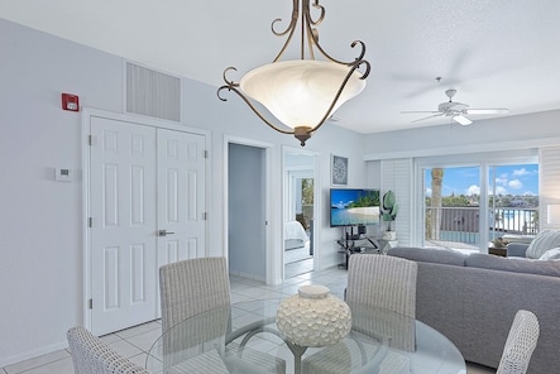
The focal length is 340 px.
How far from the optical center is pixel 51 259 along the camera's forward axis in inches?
115

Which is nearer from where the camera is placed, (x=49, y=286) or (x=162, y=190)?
(x=49, y=286)

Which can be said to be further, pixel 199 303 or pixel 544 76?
pixel 544 76

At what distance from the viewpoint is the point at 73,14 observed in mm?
2683

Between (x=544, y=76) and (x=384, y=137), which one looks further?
(x=384, y=137)

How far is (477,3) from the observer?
7.55 feet

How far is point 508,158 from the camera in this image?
17.7 feet

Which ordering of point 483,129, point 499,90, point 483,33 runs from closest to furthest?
point 483,33 → point 499,90 → point 483,129

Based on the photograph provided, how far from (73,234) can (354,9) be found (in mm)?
2887

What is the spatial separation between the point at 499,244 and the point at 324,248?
106 inches

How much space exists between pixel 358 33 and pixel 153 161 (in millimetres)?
2270

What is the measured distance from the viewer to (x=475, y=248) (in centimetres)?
574

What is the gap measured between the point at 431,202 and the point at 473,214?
74 cm

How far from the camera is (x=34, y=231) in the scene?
2.85 meters

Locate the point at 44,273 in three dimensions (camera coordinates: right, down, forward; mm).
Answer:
(-1901, 714, 2891)

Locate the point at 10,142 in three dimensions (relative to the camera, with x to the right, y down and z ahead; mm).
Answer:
(-2028, -329, 2769)

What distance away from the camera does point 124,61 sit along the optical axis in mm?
3411

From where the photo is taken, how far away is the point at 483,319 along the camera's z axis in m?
2.27

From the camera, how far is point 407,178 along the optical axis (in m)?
6.38

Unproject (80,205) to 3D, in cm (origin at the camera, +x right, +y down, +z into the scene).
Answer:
(-172, 17, 310)

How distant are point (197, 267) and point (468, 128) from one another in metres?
5.28

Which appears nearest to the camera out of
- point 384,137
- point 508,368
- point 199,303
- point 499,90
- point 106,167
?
point 508,368

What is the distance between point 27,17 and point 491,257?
3834 millimetres
